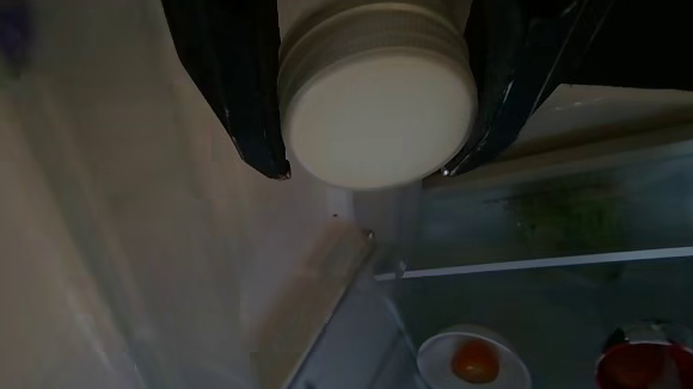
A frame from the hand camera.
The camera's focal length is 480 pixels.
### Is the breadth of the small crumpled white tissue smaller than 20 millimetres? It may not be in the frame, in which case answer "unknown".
unknown

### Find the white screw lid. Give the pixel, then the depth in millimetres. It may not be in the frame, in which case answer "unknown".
column 375, row 112, 80 millimetres

